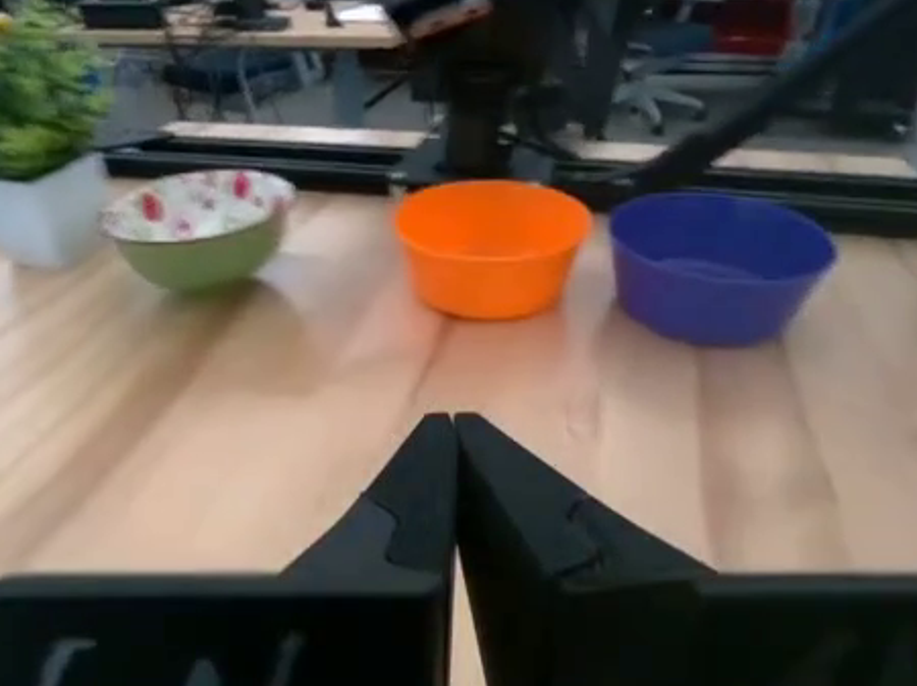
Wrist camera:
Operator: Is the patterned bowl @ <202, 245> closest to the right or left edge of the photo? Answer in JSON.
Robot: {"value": "left"}
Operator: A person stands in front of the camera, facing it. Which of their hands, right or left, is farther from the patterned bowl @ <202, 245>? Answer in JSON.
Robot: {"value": "left"}
